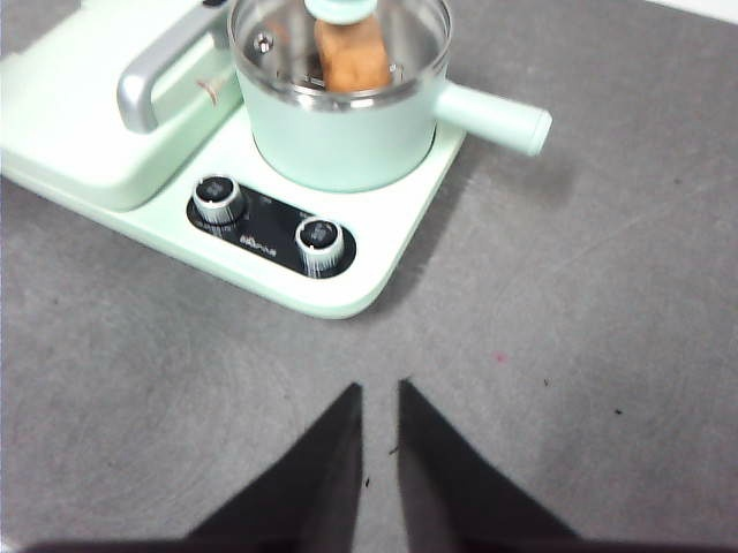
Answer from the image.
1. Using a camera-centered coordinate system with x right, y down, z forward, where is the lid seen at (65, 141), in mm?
[-226, -97, 377]
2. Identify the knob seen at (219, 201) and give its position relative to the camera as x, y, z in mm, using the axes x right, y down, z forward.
[-112, -52, 368]
